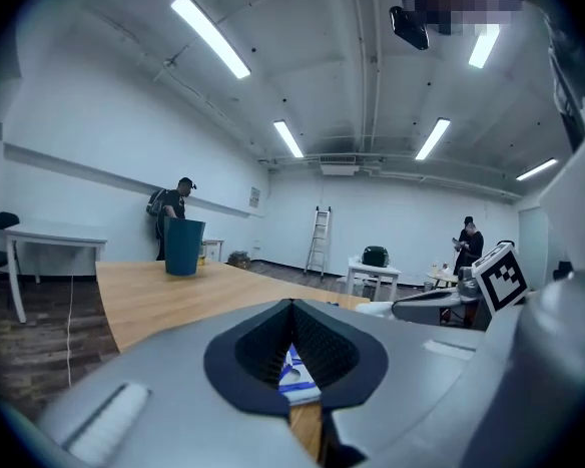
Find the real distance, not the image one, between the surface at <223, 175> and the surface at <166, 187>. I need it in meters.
1.29
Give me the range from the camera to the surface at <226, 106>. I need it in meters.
2.13
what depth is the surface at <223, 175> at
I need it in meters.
2.95
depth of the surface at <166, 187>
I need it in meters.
1.88
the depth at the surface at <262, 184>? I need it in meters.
4.37
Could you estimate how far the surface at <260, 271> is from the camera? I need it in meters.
3.66
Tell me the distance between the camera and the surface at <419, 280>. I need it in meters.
3.17
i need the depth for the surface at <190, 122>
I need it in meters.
1.91
